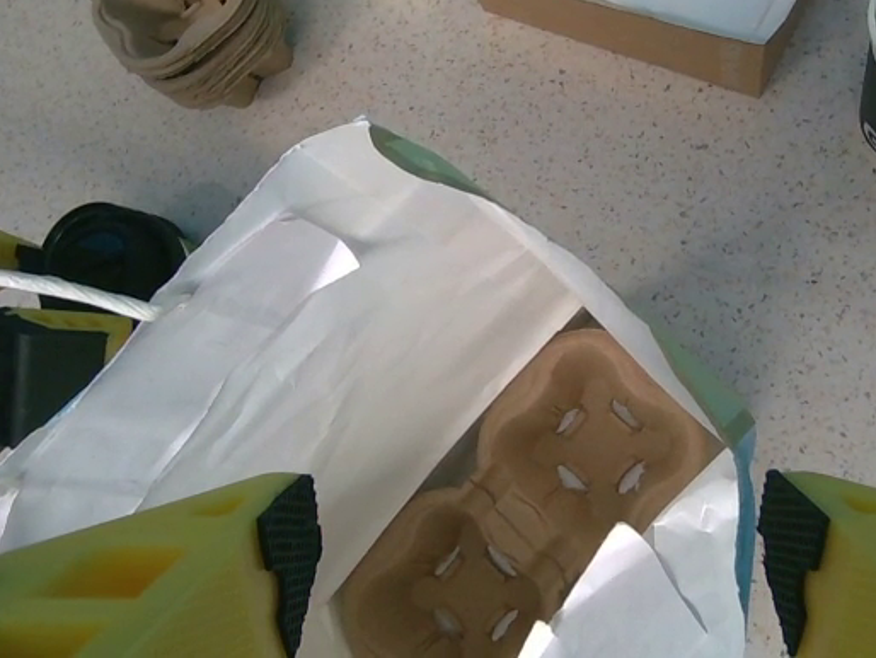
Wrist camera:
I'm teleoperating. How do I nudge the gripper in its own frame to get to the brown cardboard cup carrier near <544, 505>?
Right 0.7 centimetres, then down 21.0 centimetres, then forward 19.7 centimetres.
